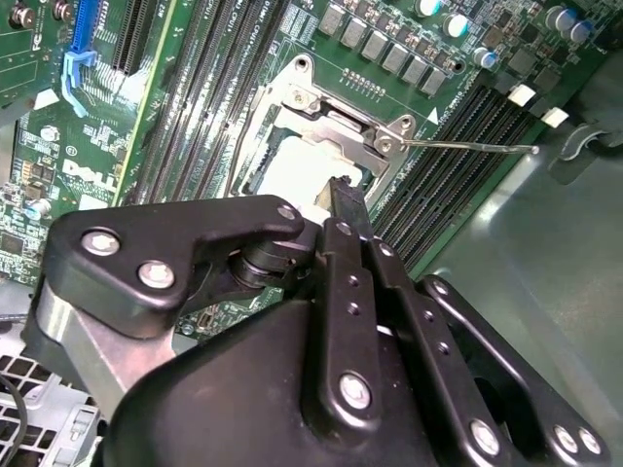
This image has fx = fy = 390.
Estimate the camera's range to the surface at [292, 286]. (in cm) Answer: Depth: 11.8cm.
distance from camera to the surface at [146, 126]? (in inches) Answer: 6.4in.
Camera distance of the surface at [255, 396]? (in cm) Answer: 6.3cm.
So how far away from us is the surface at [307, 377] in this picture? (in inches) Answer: I'd estimate 2.7in.
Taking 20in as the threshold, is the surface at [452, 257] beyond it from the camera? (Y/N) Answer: N
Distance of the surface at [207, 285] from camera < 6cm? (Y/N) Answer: N
